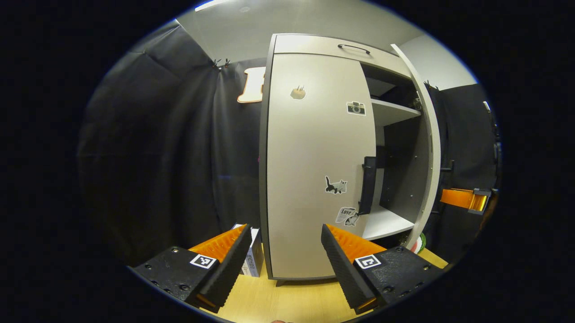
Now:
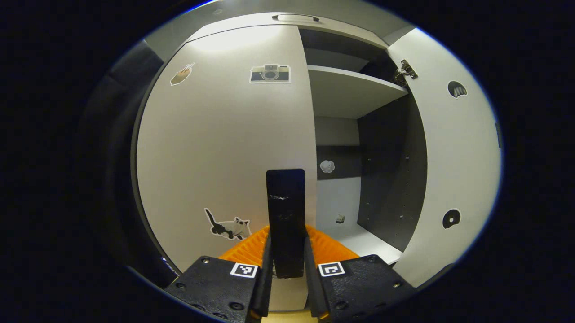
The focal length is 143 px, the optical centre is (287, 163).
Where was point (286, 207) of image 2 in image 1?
[369, 172]
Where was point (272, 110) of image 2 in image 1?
[359, 130]
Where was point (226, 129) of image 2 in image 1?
[339, 137]
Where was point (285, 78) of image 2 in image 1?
[363, 112]
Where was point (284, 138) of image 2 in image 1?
[363, 144]
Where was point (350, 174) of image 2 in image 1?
[377, 166]
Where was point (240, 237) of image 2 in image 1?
[339, 192]
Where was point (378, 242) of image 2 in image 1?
[395, 216]
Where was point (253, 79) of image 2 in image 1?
[349, 110]
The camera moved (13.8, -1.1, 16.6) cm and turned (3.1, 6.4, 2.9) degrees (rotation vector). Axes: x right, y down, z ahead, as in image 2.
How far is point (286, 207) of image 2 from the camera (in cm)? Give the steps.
In image 1: (369, 172)
Lens distortion: too large to triangulate
Depth by eye: about 10.6 cm
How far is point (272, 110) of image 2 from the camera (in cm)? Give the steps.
In image 1: (359, 130)
Lens distortion: too large to triangulate
Depth by eye: about 14.0 cm
